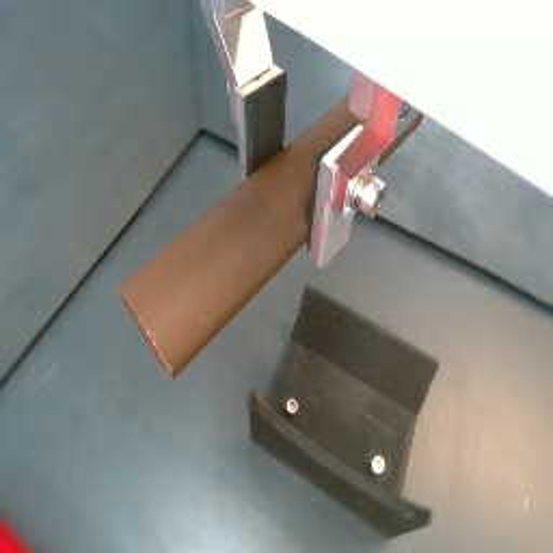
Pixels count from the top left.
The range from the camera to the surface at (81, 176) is 341 millimeters.
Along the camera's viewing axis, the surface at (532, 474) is 273 millimeters out.
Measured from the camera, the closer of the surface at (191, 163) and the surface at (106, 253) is the surface at (106, 253).
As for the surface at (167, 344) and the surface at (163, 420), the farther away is the surface at (163, 420).
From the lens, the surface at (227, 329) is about 325 millimeters away.
